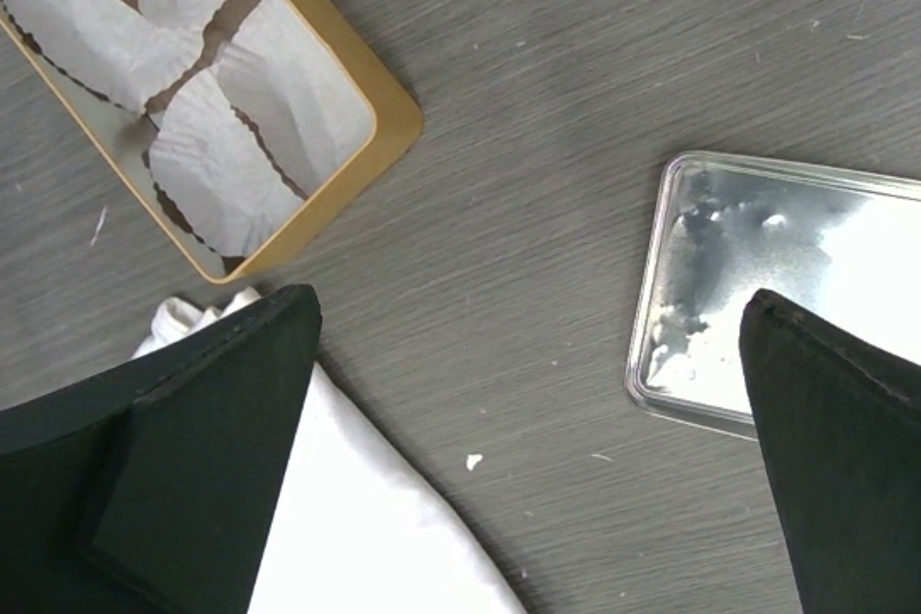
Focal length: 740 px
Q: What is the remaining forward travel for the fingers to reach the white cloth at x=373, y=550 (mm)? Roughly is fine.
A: 24mm
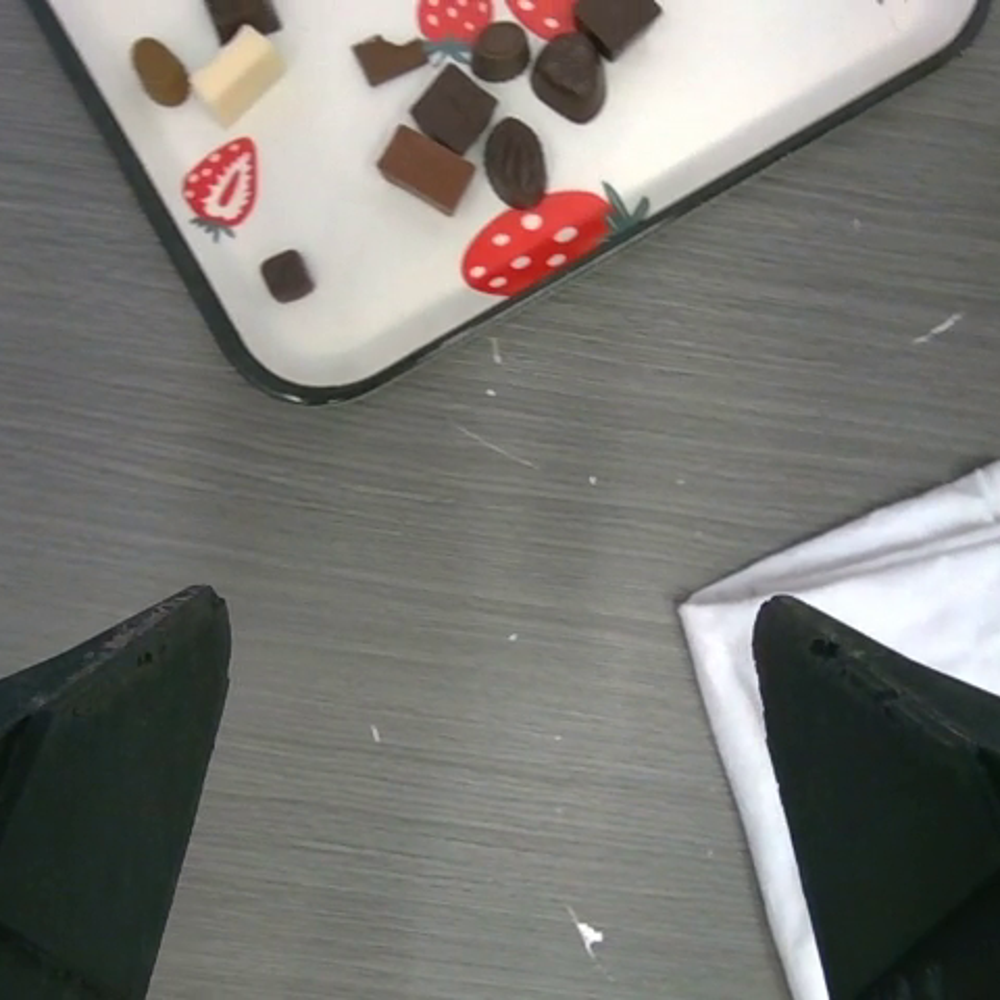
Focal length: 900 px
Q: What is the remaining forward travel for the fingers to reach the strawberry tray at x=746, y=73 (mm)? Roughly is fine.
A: 300mm
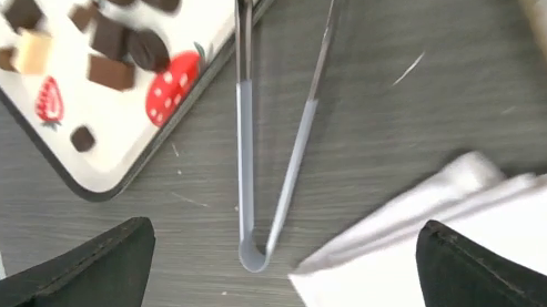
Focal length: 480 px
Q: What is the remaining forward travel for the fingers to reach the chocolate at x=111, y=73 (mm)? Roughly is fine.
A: 208mm
